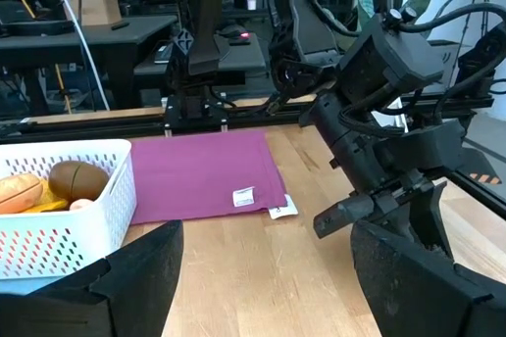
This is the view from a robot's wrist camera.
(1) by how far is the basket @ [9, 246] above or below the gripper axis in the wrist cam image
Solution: Down: 95 mm.
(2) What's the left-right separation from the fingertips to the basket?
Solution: Left: 215 mm.
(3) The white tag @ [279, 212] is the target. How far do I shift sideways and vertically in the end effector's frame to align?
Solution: Right: 37 mm, then down: 112 mm.
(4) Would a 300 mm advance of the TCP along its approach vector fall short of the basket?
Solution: No.
